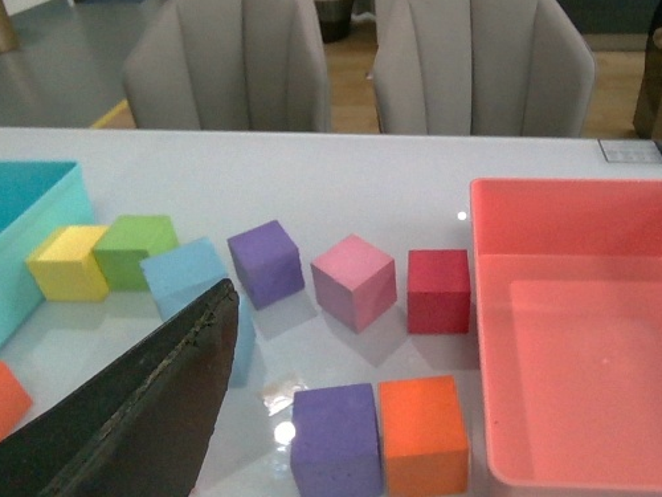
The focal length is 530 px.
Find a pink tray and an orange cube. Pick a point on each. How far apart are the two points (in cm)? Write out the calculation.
Pink tray: pixel (587, 264), depth ~ 61.5 cm
Orange cube: pixel (425, 436), depth ~ 37.3 cm
Difference across the image ~ 21.3 cm
Depth difference = 61.5 - 37.3 = 24.2 cm
Total distance = sqrt(difference across the image**2 + depth difference**2) = sqrt(21.3**2 + 24.2**2) = 32.2 cm
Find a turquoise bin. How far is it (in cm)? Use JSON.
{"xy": [43, 199], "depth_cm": 58.0}
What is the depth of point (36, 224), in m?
0.571
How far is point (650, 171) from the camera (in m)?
0.796
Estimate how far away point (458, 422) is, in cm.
38.1
